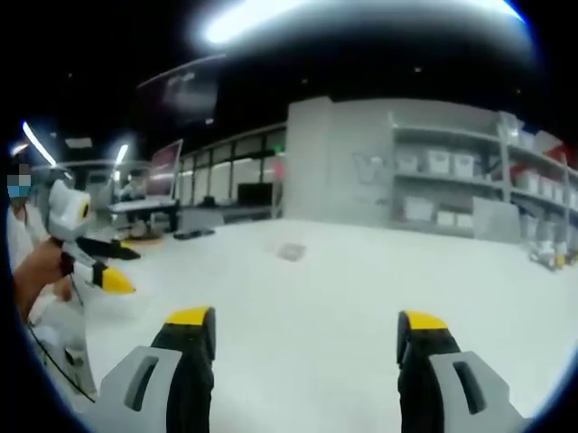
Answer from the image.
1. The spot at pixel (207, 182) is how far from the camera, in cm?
About 452.7 cm.
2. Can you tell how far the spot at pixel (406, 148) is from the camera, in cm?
About 216.4 cm.
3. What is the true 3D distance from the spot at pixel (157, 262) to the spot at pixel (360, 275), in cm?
About 45.7 cm.
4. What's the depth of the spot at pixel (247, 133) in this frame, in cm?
About 378.3 cm.
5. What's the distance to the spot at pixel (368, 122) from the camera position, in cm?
About 245.7 cm.
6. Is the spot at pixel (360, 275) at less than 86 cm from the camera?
Yes.
